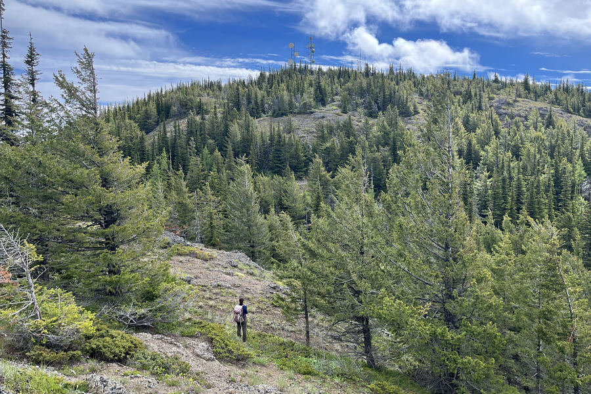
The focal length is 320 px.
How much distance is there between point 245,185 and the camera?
4225cm

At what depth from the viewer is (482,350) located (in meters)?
12.0

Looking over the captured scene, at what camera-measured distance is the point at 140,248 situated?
45.7 feet

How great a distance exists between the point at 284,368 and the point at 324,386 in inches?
68.3

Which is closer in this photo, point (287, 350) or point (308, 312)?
point (287, 350)

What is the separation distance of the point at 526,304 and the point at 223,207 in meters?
45.0

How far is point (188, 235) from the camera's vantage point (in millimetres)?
47469

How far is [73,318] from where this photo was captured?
8.65 metres

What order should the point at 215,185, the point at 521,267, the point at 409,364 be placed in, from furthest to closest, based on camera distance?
the point at 215,185 → the point at 521,267 → the point at 409,364

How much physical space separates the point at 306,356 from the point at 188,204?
36251 millimetres

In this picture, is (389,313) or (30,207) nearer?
(389,313)

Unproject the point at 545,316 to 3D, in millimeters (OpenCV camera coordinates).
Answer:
(10460, 5003, 13516)

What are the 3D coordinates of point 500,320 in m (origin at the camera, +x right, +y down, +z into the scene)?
(9.43, 5.67, 14.83)

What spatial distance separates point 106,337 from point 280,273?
9.02 meters

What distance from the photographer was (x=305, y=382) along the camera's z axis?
11.0 meters

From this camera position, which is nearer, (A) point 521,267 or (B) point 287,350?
(B) point 287,350

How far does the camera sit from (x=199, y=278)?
24.0 m

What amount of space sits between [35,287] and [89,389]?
5354 mm

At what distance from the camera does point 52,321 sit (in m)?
8.30

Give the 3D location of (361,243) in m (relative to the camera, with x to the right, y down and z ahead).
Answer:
(3.13, 2.21, 15.30)

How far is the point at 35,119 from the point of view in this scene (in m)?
20.0

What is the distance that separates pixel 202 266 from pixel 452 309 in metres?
21.0

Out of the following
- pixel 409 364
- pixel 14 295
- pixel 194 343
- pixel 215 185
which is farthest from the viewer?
pixel 215 185
